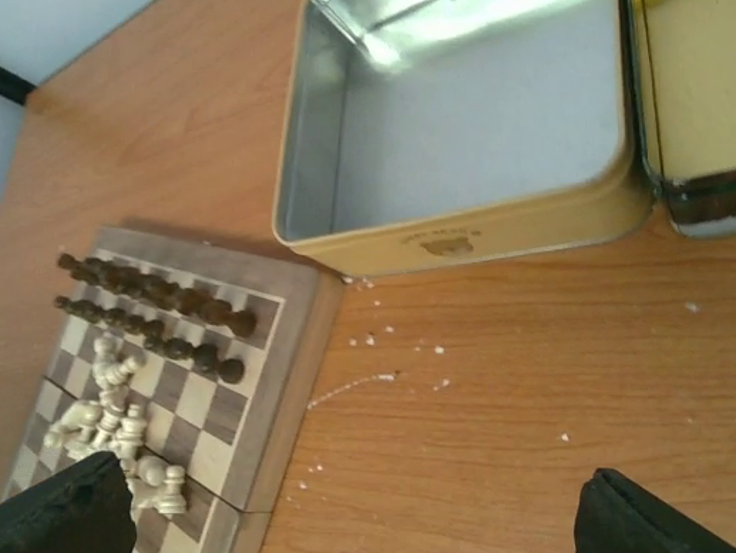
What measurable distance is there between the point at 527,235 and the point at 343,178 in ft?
0.471

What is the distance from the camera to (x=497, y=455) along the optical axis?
0.842 feet

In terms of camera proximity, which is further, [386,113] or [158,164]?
[158,164]

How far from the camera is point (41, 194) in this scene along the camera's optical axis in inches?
26.10

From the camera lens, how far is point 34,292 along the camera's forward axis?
595 mm

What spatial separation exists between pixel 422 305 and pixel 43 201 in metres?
0.555

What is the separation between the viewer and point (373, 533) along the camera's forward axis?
281 mm

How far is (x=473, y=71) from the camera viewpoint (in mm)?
331

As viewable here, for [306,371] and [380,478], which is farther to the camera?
[306,371]

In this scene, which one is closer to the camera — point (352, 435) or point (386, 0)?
point (352, 435)

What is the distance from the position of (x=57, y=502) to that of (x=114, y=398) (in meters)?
0.349

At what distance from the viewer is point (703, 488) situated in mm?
209

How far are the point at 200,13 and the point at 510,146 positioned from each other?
0.400 meters

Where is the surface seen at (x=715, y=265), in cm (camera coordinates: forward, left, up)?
(22.9, -14.1, 0.4)

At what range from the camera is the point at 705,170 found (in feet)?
0.638

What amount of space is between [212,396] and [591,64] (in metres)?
0.283

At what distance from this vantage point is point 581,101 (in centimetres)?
28.4

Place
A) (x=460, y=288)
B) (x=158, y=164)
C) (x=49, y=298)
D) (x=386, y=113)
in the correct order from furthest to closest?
(x=49, y=298) → (x=158, y=164) → (x=386, y=113) → (x=460, y=288)

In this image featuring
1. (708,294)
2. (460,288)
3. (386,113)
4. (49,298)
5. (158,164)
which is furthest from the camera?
(49,298)

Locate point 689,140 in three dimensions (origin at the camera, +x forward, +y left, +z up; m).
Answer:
(0.206, -0.117, 0.049)

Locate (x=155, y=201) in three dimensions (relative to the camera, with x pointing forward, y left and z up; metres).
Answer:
(0.498, 0.191, 0.067)

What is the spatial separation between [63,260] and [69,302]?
0.045 metres

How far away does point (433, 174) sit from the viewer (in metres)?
0.325
